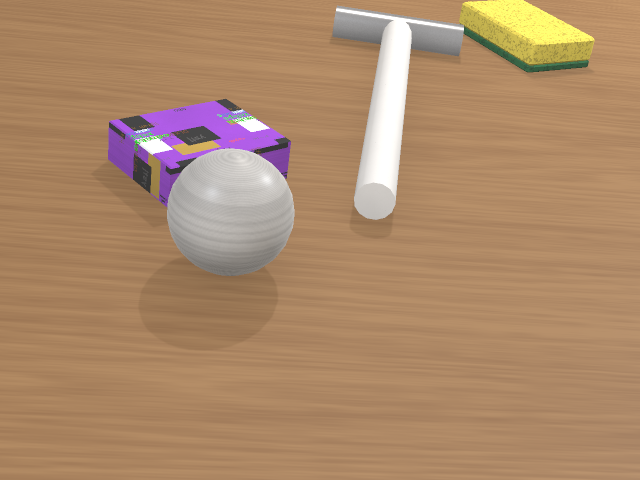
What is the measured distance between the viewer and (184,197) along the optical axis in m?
0.528

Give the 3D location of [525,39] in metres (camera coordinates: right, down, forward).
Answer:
(0.174, -0.169, 0.888)

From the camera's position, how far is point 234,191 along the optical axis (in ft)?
1.709

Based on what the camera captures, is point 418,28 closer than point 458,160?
No

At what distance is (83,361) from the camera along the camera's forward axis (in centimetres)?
48.4

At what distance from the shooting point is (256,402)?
1.553 ft

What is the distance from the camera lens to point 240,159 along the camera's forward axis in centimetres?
53.3

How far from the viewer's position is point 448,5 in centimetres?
103.2

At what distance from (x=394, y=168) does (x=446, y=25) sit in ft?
0.939

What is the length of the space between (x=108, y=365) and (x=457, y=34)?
51.5cm

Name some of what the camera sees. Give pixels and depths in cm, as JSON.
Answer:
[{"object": "box", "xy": [187, 138], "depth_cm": 63.7}, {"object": "ball", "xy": [230, 212], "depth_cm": 51.9}]

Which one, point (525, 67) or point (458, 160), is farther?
point (525, 67)

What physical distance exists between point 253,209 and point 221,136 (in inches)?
5.32

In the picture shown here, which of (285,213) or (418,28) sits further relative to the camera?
(418,28)

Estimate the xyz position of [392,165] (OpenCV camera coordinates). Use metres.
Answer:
(0.045, -0.046, 0.650)

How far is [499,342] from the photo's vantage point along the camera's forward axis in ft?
1.766

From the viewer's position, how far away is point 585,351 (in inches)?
21.29

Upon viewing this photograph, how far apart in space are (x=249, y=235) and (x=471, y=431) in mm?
145
